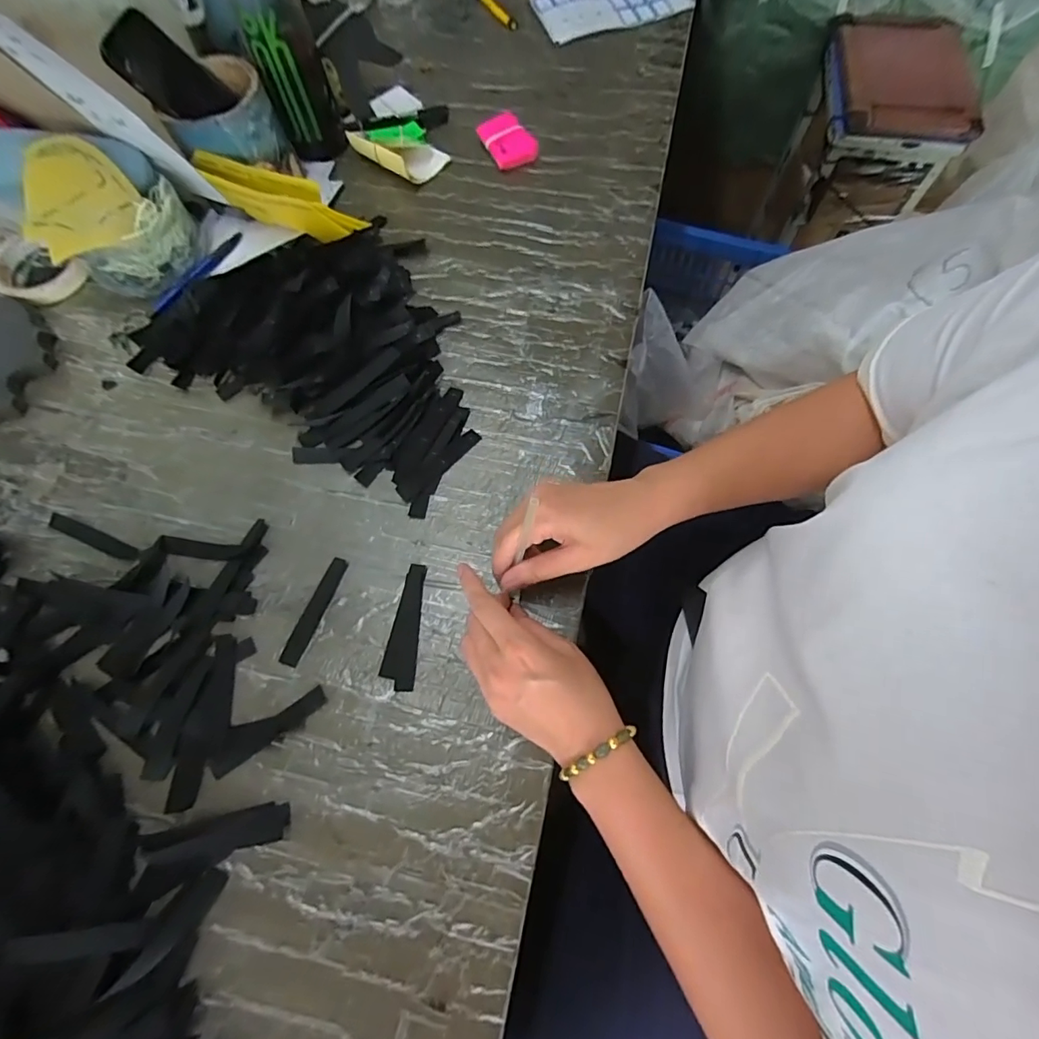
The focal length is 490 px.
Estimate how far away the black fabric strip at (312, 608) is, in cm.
40.2
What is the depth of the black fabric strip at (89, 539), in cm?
42.8
